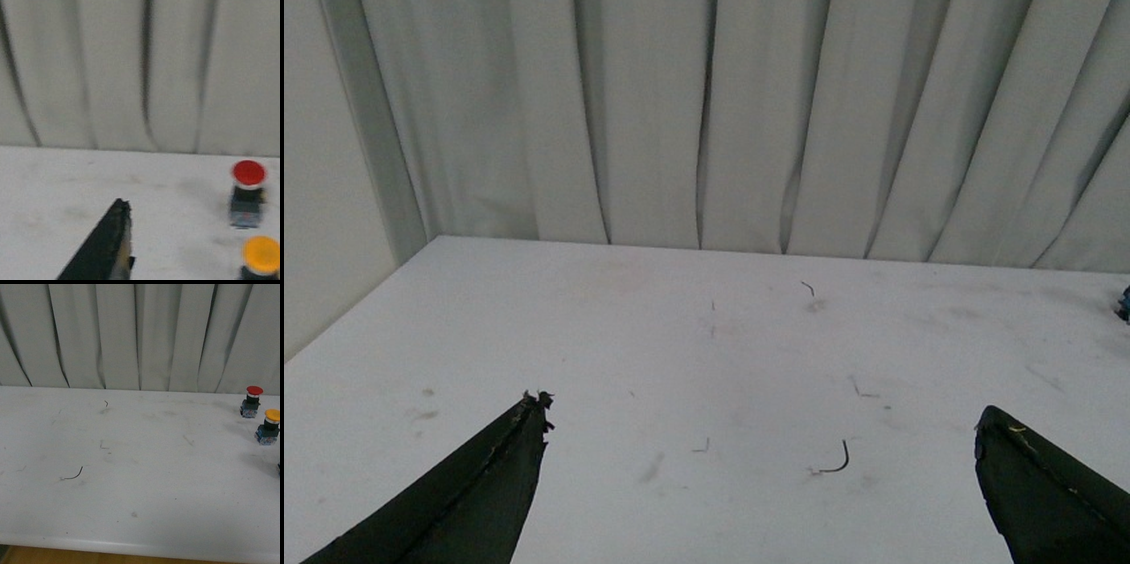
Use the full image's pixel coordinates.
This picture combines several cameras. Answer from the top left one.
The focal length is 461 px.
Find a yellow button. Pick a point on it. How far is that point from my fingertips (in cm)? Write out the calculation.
Where the fingertips would meet: at (194, 204), depth ≈ 10.0 cm
Yellow button: at (262, 272), depth ≈ 40.3 cm
Forward = object depth − fingertip depth = 40.3 − 10.0 = 30.3 cm
Right of the fingertips ≈ 8.3 cm
Down from the fingertips ≈ 12.8 cm
Straight-line distance = √(forward² + right² + down²) = √(30.3² + 8.3² + 12.8²) = 33.9 cm
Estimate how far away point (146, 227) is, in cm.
53.1
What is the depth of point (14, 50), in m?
0.523
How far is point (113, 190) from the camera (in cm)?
58.3
